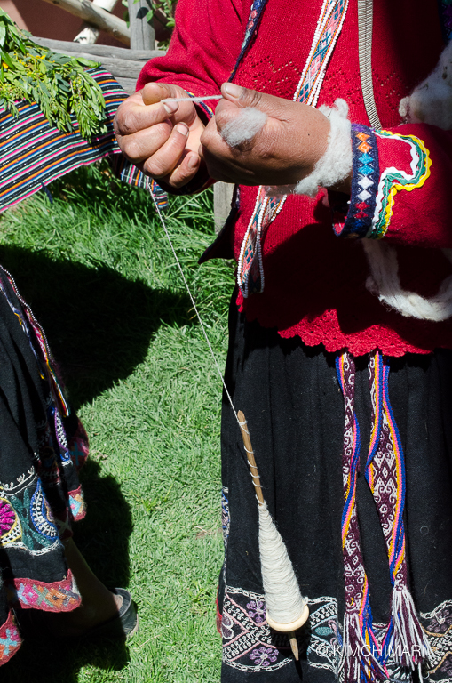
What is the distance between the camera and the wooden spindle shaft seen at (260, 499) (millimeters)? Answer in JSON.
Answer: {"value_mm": 997}
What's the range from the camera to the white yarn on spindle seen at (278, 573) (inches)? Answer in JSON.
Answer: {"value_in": 39.3}
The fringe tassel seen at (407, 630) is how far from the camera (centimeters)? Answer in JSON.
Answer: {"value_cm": 97.5}
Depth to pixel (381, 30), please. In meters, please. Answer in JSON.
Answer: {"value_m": 0.852}
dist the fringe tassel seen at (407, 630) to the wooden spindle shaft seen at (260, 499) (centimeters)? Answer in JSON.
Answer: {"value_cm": 21.8}
